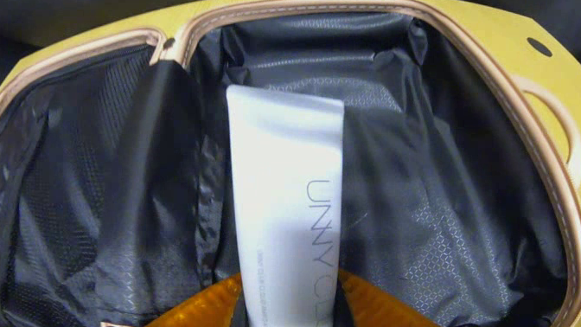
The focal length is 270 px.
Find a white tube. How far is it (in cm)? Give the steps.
Location: (300, 190)
Edge pixels: (237, 238), (338, 241)
Size in the image = √((338 - 237)² + (241 - 238)²) = 101 px
Actual size ≈ 3.7 cm
Depth = focal length · actual size / size in the image = 270 · 3.7 / 101 = 9.9 cm
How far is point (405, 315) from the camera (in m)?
0.09
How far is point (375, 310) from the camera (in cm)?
9.4
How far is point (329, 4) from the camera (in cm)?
19.9
